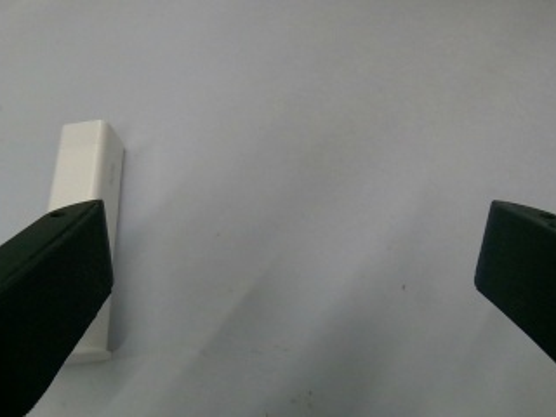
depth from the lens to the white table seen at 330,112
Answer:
around 17.0cm
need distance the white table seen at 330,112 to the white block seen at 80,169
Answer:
around 10.7cm
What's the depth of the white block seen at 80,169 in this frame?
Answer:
around 14.1cm
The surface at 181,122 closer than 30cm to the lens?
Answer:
yes
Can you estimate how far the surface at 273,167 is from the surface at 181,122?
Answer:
around 4.9cm
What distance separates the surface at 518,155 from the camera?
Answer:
around 15.6cm
